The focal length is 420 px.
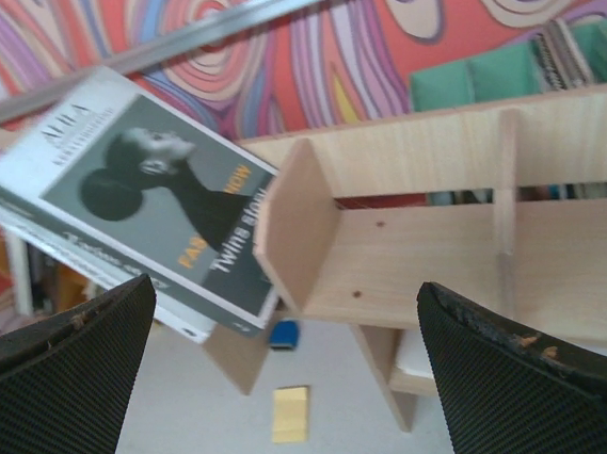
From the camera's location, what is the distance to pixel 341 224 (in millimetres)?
483

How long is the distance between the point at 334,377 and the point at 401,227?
292mm

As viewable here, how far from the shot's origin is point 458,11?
59.7 cm

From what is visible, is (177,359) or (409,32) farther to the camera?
(177,359)

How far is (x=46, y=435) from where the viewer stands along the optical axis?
8.2cm

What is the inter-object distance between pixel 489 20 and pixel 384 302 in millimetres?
456

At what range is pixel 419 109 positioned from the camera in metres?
0.65

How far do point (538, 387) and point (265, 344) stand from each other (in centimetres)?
64.2

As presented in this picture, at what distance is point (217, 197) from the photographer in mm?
419

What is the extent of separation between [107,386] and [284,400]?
1.813 feet

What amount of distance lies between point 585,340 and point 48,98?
84.8cm

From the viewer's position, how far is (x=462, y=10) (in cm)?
59.5

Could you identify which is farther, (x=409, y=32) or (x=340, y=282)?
(x=409, y=32)

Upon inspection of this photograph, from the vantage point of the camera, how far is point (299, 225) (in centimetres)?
40.7

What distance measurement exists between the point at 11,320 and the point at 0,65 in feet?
1.67

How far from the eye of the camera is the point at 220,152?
1.463ft

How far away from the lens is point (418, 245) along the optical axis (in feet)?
1.37

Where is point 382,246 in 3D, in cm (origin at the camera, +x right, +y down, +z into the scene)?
(8.0, 2.0, 43.4)

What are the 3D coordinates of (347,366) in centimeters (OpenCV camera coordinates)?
(6.6, 20.9, 63.0)

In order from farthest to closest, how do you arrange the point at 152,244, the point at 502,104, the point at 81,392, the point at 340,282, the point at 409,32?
the point at 409,32, the point at 340,282, the point at 152,244, the point at 502,104, the point at 81,392

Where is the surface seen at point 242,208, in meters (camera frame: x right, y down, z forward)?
(-0.062, -0.019, 0.426)

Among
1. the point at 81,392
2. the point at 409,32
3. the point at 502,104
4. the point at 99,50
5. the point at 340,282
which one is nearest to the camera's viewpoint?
the point at 81,392

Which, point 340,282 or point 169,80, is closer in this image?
point 340,282
